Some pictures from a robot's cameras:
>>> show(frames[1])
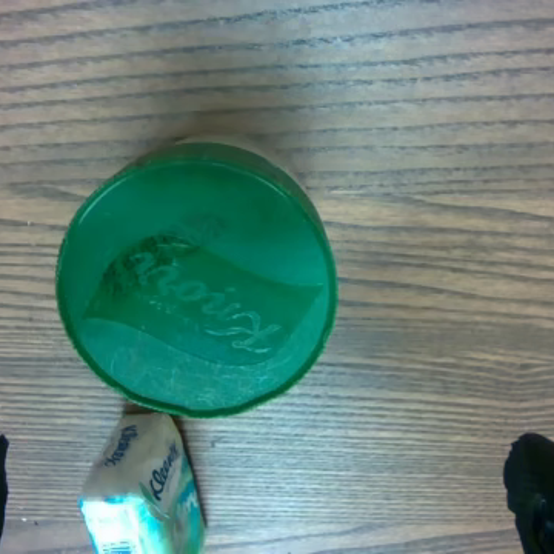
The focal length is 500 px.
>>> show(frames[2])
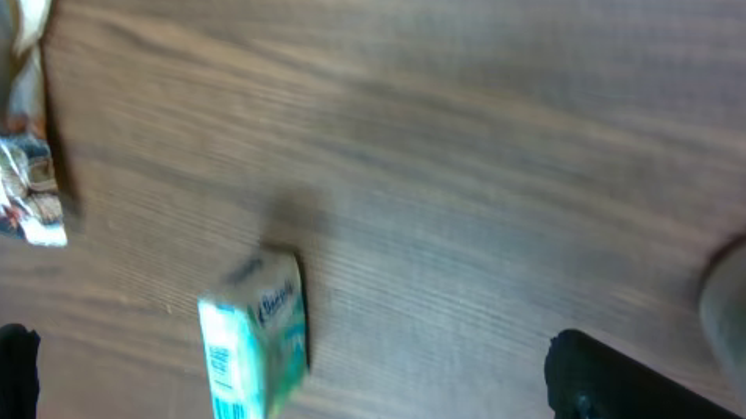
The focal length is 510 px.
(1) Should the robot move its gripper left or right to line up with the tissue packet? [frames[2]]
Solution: Left.
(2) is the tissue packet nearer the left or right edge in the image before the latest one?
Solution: Left.
